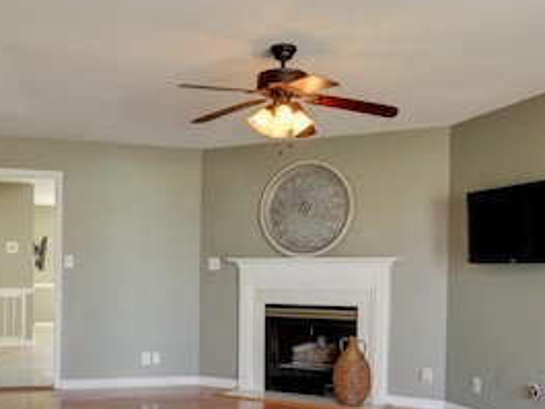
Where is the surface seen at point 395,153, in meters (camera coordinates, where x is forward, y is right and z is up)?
(5.50, 1.02, 0.40)

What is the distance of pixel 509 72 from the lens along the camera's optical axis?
406 cm

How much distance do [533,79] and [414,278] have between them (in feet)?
6.08

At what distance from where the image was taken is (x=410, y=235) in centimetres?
540

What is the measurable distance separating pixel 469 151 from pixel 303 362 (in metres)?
2.31

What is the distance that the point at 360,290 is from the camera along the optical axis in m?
5.41

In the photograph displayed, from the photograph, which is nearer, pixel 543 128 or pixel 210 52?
pixel 210 52

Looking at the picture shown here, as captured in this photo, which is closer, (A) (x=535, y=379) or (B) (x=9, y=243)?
(A) (x=535, y=379)

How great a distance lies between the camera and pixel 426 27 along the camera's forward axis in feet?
10.9

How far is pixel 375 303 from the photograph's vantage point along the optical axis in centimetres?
535

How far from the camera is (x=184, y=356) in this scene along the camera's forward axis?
591cm

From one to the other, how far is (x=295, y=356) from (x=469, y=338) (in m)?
1.57

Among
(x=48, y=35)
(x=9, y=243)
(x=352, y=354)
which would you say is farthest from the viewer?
(x=9, y=243)

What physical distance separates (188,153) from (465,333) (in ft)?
9.93

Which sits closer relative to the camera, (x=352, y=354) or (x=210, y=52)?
(x=210, y=52)

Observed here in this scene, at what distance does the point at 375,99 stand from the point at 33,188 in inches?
226

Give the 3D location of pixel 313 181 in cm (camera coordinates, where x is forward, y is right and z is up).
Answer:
(571, 34, 18)

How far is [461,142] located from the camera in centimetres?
525

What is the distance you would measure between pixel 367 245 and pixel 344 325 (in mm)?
749

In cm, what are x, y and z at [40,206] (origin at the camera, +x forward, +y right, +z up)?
(1133, -442, -5)

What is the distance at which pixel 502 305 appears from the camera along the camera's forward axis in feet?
15.4

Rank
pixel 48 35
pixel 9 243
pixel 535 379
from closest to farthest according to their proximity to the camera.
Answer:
1. pixel 48 35
2. pixel 535 379
3. pixel 9 243

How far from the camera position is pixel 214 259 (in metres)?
5.98
